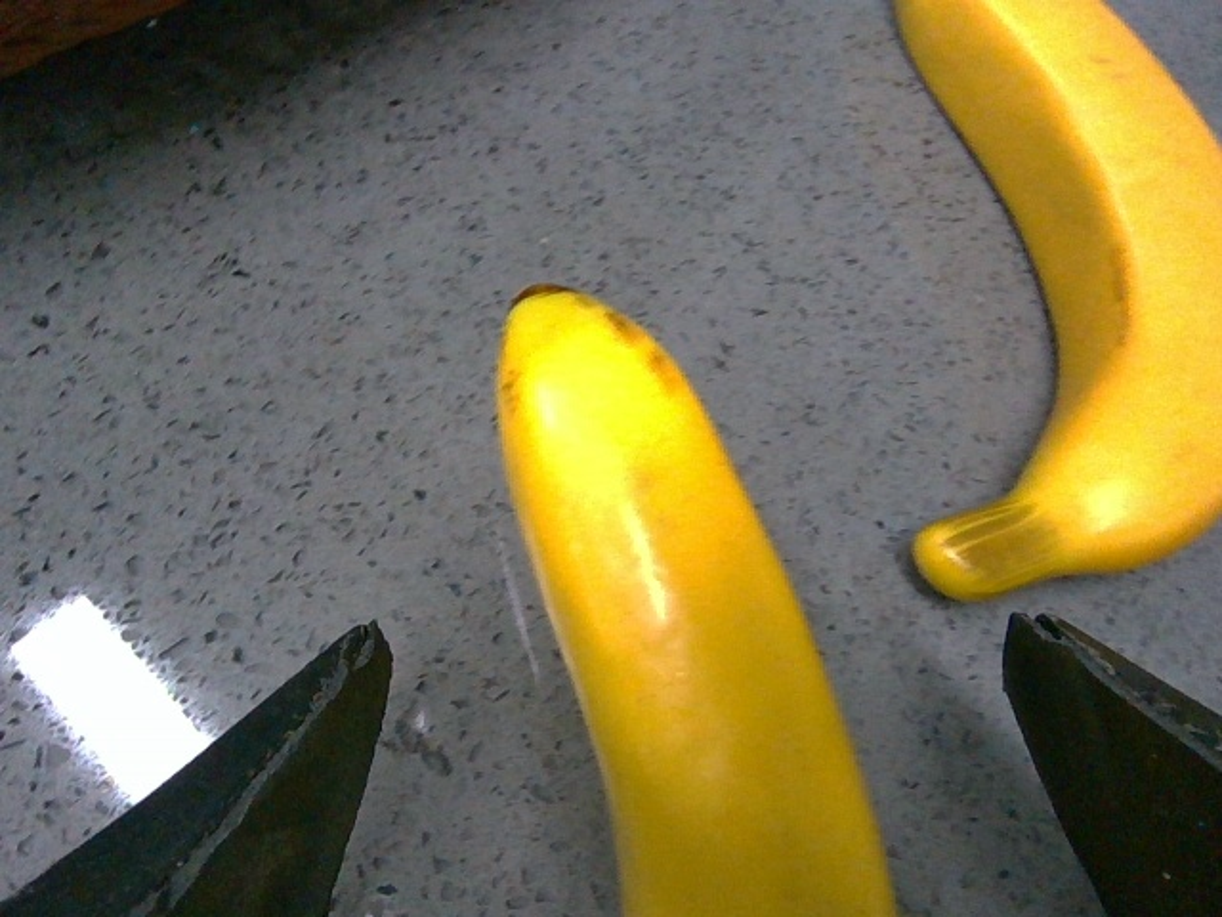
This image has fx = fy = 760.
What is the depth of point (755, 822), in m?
0.095
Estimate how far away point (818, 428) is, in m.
0.164
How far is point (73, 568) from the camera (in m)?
0.127
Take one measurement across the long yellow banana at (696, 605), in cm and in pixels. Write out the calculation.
Physical size ~ 3.4 cm
Edge pixels: (560, 642), (786, 581)
Apparent size = sqrt((786 - 560)**2 + (642 - 581)**2) = 234 px
